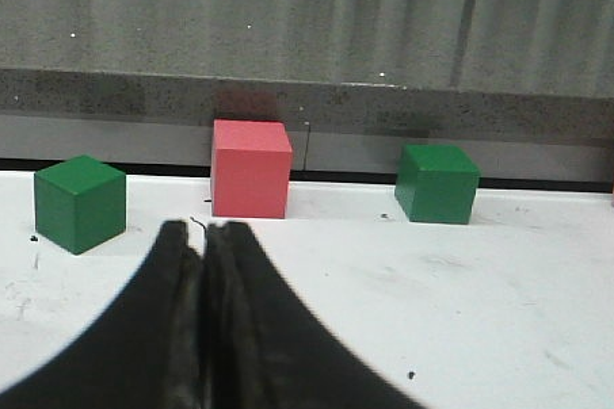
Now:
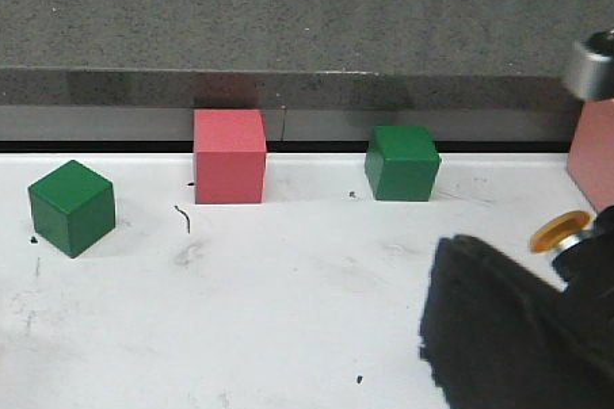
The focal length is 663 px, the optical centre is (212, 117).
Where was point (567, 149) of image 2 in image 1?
[610, 188]
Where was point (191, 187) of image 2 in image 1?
[208, 203]
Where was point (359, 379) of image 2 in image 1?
[411, 375]
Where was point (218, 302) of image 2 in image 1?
hidden
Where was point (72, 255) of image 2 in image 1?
[76, 252]
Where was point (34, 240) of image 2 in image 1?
[34, 238]
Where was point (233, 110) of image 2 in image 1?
[255, 122]
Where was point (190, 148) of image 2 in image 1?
[207, 171]
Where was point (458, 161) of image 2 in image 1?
[495, 195]
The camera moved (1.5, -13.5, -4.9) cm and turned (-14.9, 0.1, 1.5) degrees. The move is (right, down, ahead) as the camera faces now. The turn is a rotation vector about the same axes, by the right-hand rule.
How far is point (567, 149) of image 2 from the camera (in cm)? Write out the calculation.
In image 1: (610, 188)
Lens distortion: small
Corrected for the turn = (610, 188) rotated by (14.9, -0.1, -1.5) degrees = (611, 4)
Disparity in y = 4 − 149 = -145 px
Pixels from centre = 4 − 117 = -113 px
Depth = (focal length × move down − pixels from centre × move ahead) ÷ disparity = (663 × (-13.5) − (-113) × (-4.9)) ÷ (-145) = (-8950.5 − 553.7) ÷ (-145) = -9504.2 ÷ (-145) = 65.5 cm
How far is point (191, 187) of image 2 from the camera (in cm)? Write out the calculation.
In image 1: (208, 203)
Lens distortion: small
Corrected for the turn = (208, 203) rotated by (14.9, -0.1, -1.5) degrees = (207, 30)
Disparity in y = 30 − 187 = -157 px
Pixels from centre = 30 − 117 = -87 px
Depth = (focal length × move down − pixels from centre × move ahead) ÷ disparity = (663 × (-13.5) − (-87) × (-4.9)) ÷ (-157) = (-8950.5 − 426.3) ÷ (-157) = -9376.8 ÷ (-157) = 59.7 cm
